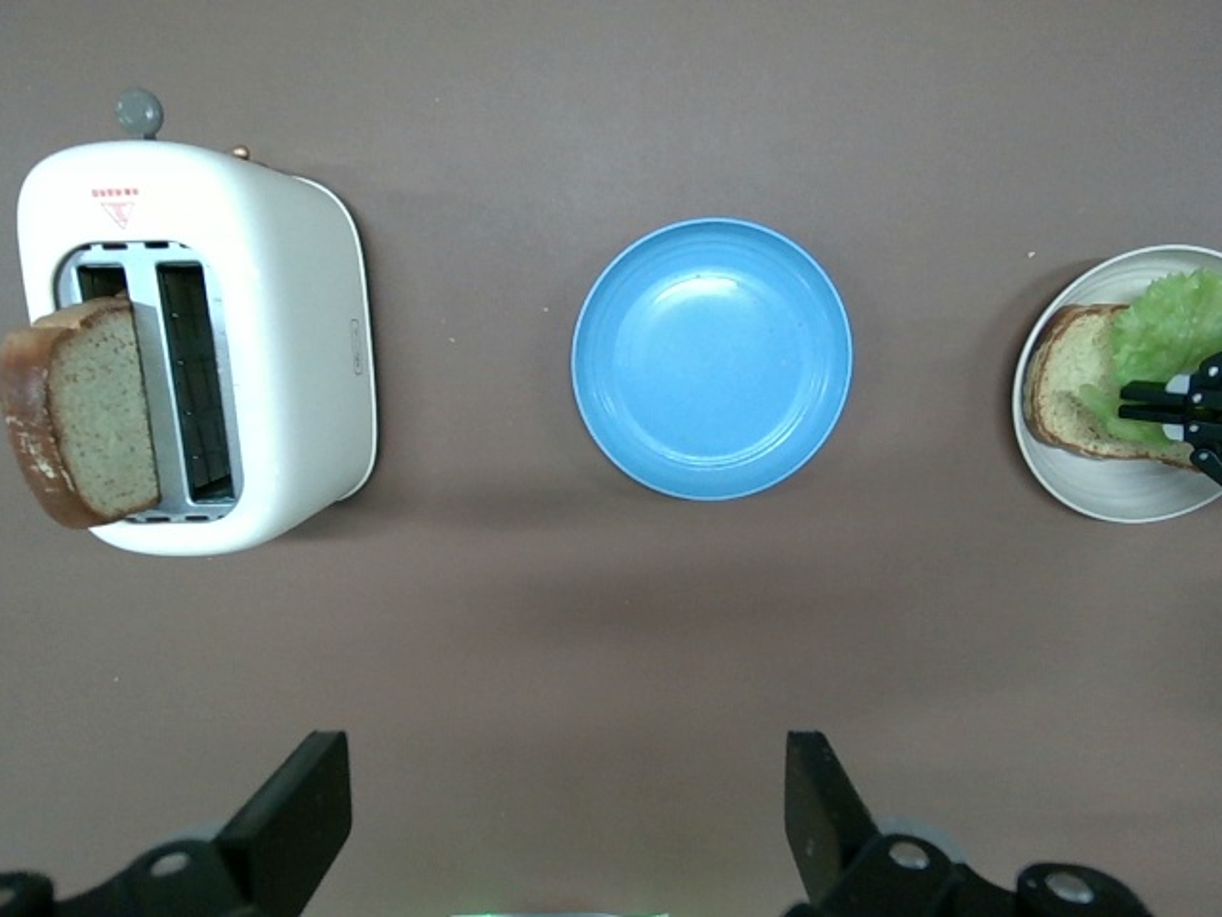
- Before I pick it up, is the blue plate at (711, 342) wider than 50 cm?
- No.
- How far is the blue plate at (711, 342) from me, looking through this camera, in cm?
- About 54.0 cm.
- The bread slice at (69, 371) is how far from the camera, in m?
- About 0.340 m.
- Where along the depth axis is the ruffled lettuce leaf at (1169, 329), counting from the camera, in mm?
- About 503 mm.
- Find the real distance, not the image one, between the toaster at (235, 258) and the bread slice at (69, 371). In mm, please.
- About 95 mm.
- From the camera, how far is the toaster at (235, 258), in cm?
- About 38.2 cm.
